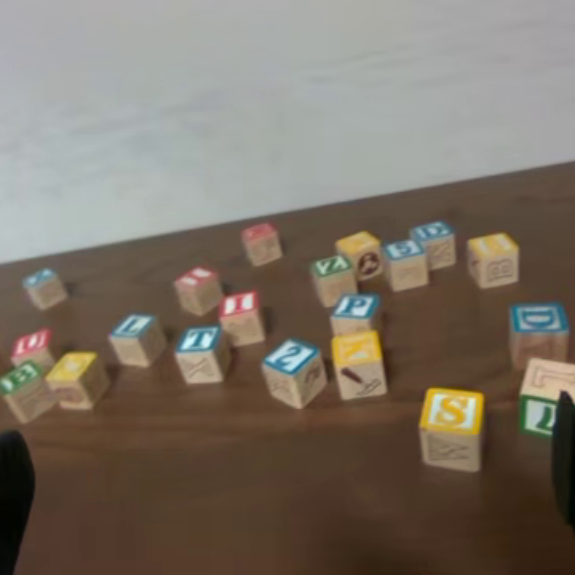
<question>Does `assert z(the block at column 456, row 408) <= z(the red-faced cube at column 238, row 310)` pass, with z the distance along the camera's optical axis?
A) no B) yes</question>
<answer>B</answer>
<question>Moving straight from the camera at a steady speed, which of the block at column 456, row 408 or the red-faced cube at column 238, row 310 would be reached sooner?
A) the red-faced cube B) the block</question>
<answer>B</answer>
<question>In a swap of the red-faced cube at column 238, row 310 and the block at column 456, row 408, is the block at column 456, row 408's trip across the image toward the left or right?
A) right B) left</question>
<answer>B</answer>
<question>For someone facing the camera, would it be right to tell them the red-faced cube at column 238, row 310 is on their left compared to the block at column 456, row 408?
A) no B) yes</question>
<answer>A</answer>
